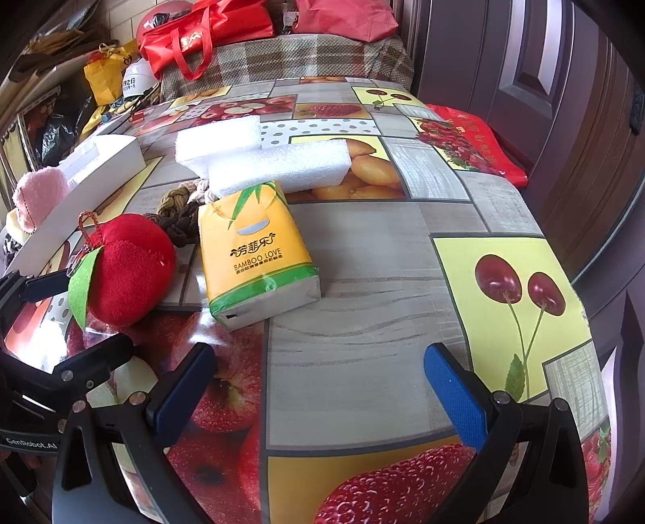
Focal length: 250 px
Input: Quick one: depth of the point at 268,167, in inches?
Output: 5.1in
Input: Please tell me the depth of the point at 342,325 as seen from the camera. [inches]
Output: 4.6in
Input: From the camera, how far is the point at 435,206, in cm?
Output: 16.8cm
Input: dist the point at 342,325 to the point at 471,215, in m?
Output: 0.136m
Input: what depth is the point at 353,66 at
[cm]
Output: 45.7cm
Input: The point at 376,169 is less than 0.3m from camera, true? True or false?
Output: True
